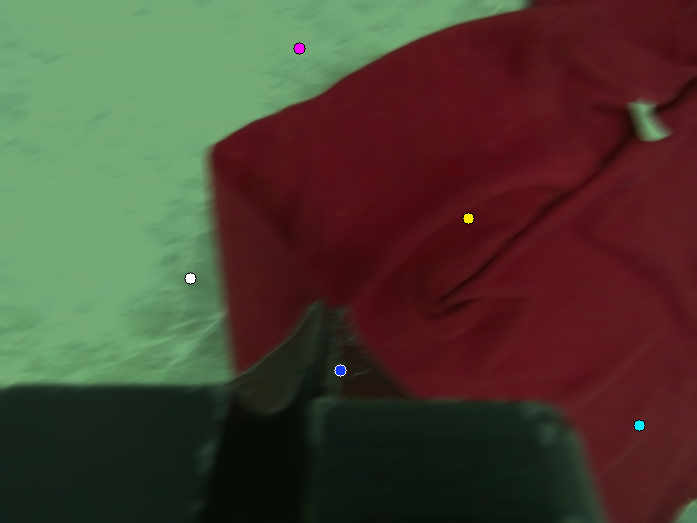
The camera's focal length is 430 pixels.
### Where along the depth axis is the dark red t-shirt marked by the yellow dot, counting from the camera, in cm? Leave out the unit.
25.7

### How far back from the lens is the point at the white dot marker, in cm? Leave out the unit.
23.1

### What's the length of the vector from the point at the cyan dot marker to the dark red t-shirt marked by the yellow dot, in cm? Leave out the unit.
27.3

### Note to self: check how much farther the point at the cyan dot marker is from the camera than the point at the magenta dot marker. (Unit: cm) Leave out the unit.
14.9

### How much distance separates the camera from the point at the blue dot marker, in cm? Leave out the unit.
8.8

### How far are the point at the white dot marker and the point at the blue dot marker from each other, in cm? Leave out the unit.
16.6

